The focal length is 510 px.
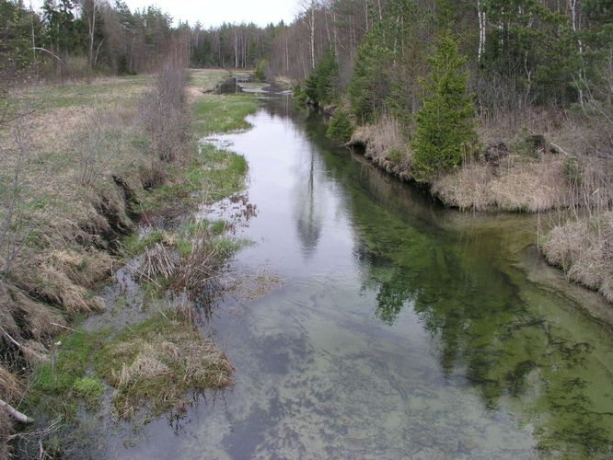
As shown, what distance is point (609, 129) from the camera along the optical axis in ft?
49.6

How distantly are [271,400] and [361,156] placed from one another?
20.0 metres

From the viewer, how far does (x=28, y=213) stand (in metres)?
10.3

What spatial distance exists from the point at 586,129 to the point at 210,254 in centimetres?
1315

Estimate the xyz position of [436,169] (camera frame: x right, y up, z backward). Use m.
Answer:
(4.66, 2.16, -18.27)

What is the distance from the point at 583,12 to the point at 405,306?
47.5 ft

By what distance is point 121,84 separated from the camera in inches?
1709

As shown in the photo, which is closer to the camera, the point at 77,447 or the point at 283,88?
the point at 77,447

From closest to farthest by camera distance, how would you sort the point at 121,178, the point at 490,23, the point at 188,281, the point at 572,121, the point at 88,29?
the point at 188,281, the point at 121,178, the point at 572,121, the point at 490,23, the point at 88,29

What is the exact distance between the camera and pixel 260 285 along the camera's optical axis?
11.2 metres

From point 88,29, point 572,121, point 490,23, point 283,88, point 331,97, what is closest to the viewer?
point 572,121

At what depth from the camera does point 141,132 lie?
19484 mm

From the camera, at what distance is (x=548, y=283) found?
11461 mm

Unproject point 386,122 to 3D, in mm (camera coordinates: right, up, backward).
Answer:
(3842, 5175, -24656)

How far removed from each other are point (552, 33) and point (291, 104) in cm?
3225

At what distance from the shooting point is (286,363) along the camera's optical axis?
8.52 metres

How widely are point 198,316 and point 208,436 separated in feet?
10.8

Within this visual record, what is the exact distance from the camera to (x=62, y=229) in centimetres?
1077

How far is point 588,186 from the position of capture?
13789 millimetres

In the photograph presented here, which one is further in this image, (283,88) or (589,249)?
(283,88)

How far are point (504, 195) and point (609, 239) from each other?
5.57 meters

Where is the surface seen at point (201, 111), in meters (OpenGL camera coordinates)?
(-7.34, 8.24, -35.59)

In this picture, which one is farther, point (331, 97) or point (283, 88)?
point (283, 88)
